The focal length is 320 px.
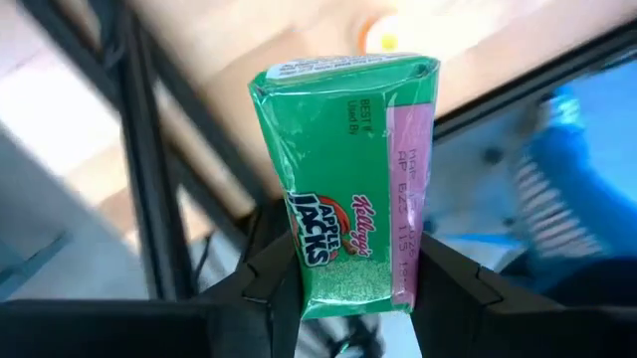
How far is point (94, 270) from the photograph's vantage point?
150.2cm

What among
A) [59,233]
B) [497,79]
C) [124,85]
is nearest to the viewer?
[124,85]

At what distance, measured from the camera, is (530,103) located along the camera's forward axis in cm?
31.9

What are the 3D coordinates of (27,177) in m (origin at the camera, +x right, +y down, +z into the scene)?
(-1.153, -0.019, 1.249)

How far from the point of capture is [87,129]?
1.064 feet

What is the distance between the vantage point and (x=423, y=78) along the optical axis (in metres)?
0.07

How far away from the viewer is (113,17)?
9.63 inches

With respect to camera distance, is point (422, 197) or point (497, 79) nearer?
point (422, 197)

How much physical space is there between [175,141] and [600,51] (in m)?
0.41

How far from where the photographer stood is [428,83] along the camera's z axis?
0.07 m

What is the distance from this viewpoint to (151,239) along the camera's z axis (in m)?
0.19

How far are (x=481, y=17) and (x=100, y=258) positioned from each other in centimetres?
172.9

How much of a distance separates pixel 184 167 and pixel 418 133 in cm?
30.4

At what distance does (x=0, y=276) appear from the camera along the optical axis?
1.19m

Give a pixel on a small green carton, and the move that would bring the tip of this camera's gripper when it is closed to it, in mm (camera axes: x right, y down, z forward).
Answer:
(342, 170), offset (-5, -22, -37)

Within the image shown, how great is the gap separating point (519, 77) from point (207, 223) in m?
0.35

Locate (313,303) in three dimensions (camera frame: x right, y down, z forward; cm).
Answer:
(-0.2, 3.3, 8.6)

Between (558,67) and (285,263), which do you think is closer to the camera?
(285,263)
